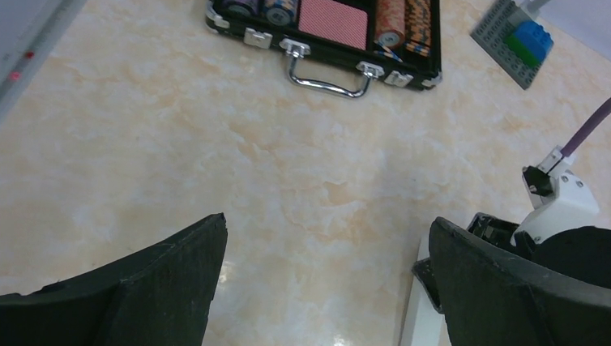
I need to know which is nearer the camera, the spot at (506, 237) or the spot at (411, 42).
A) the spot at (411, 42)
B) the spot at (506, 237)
B

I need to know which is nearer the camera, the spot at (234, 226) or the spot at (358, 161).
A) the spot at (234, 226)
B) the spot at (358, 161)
A

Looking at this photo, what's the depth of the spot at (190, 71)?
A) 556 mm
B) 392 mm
B

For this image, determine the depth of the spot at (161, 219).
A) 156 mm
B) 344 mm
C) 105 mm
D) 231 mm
B

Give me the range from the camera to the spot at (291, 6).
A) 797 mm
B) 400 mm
B

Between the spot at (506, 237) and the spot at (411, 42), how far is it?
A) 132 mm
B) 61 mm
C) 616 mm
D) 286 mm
D

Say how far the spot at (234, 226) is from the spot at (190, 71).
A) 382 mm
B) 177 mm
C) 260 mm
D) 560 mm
B

